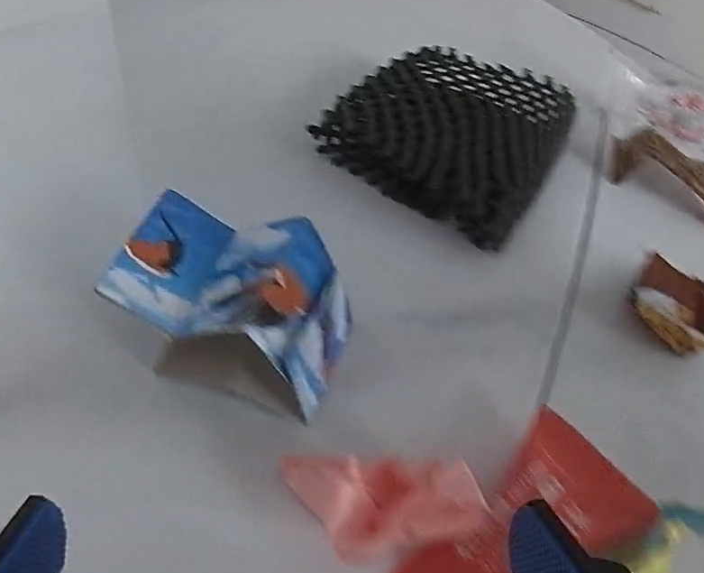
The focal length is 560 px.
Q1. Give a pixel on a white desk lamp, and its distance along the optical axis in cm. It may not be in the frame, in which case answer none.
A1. none

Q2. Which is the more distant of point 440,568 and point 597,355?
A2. point 597,355

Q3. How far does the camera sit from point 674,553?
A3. approx. 16.5cm

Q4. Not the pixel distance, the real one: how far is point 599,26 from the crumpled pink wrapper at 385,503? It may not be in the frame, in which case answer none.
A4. approx. 188.5cm

